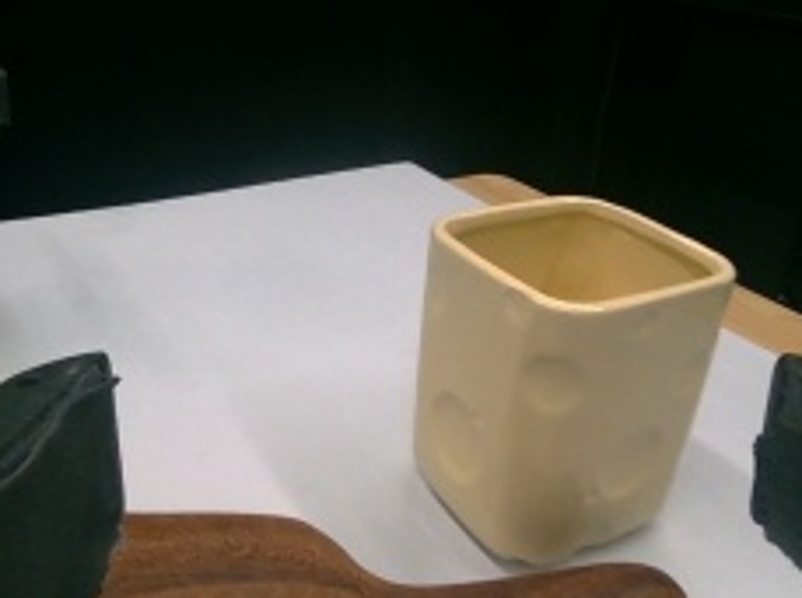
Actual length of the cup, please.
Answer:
5.4 inches
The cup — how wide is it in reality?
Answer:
3.9 inches
